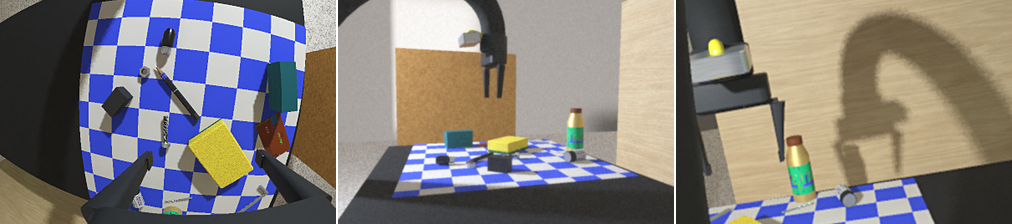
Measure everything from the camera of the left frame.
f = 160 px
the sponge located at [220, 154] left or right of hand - Right.
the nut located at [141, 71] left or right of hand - Left.
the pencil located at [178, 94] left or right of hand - Left.
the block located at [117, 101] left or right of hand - Left.
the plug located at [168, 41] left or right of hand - Left.
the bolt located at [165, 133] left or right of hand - Left.
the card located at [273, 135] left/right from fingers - Right by 14.2cm.
